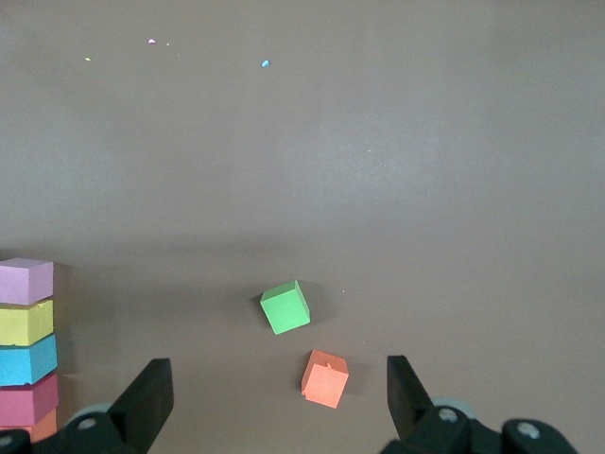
The separation between the fingertips and the green cube at pixel x=285, y=305 measures 0.413 metres.
